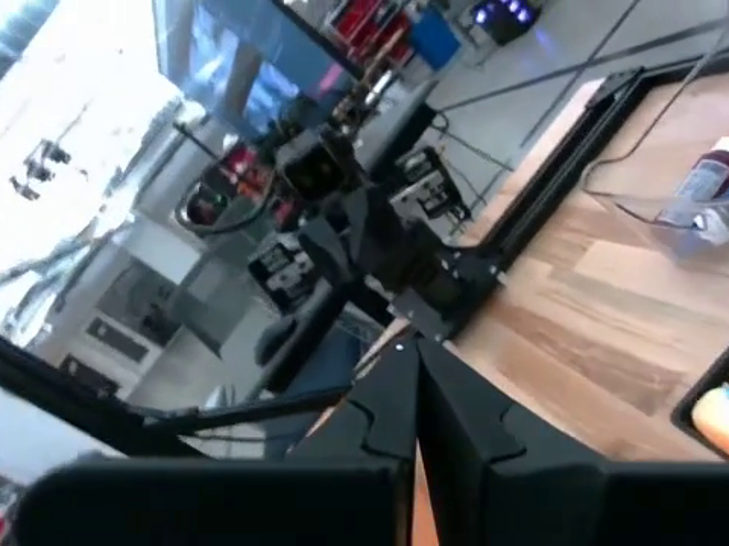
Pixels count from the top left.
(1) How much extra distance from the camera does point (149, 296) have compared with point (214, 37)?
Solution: ~9.8 ft.
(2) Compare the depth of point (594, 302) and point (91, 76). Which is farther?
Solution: Point (91, 76).
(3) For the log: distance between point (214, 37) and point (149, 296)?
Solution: ~11.1 ft.
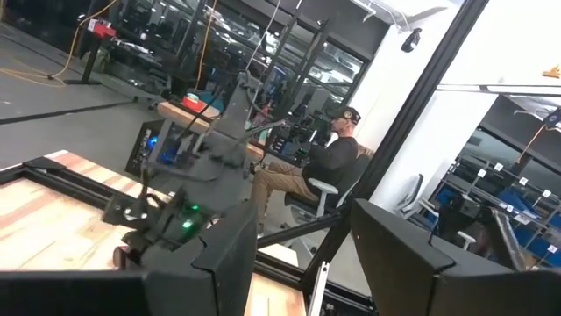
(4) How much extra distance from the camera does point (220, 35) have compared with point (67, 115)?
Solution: ~4.4 ft.
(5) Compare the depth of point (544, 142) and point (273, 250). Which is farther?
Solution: Point (544, 142).
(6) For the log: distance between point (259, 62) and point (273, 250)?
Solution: ~13.5 ft.
